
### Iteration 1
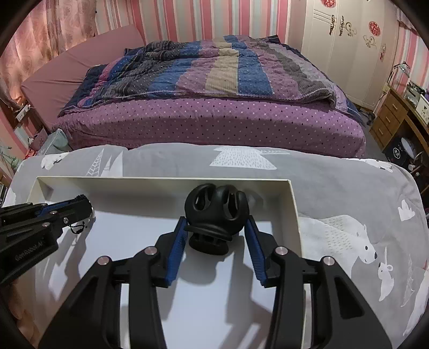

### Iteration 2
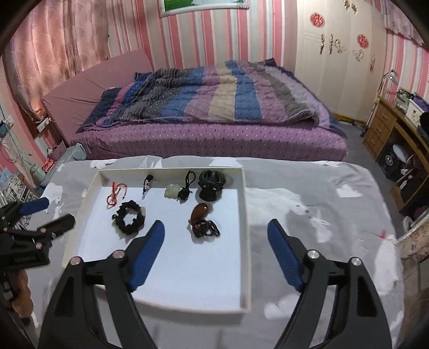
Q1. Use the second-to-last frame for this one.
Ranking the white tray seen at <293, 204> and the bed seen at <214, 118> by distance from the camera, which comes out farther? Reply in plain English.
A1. The more distant is the bed.

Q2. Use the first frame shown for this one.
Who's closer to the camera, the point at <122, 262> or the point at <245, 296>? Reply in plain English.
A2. The point at <122, 262>, it seems.


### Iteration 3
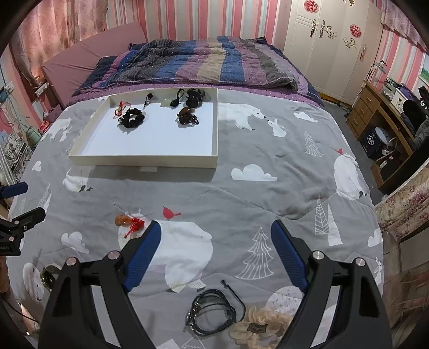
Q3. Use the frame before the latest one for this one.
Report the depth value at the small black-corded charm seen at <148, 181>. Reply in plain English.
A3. It's about 32 cm away.

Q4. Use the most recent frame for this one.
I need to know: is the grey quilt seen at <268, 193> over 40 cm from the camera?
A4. No.


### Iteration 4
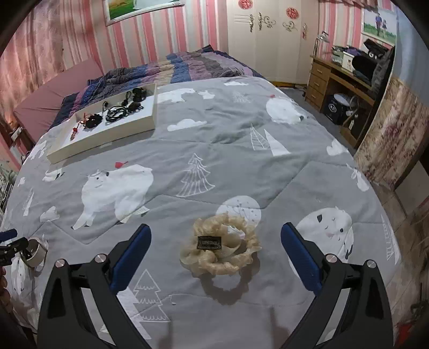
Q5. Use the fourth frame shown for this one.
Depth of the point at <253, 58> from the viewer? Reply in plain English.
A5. The camera is 197 cm from the point at <253, 58>.

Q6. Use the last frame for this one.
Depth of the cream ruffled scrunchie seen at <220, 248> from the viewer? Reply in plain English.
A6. 16 cm from the camera.

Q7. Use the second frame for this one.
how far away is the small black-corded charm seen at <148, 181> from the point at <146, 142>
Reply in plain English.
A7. That's roughly 76 cm.

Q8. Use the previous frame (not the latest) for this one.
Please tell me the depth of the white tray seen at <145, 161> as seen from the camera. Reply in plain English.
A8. 27 cm or so.

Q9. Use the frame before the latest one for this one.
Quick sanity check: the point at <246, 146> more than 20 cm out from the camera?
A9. Yes.

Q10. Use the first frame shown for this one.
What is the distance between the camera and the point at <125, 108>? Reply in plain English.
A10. Estimated at 76 cm.

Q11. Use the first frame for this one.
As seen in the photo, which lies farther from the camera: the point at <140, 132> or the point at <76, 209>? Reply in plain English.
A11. The point at <140, 132> is more distant.

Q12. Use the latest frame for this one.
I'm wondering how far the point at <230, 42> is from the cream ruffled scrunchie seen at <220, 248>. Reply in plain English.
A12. Best guess: 253 cm.

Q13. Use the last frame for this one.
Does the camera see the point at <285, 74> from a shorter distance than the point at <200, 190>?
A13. No.

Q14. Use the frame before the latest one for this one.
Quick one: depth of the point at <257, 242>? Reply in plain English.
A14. Roughly 22 cm.

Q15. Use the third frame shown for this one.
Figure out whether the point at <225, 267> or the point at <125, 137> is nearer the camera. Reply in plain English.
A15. Should be the point at <225, 267>.

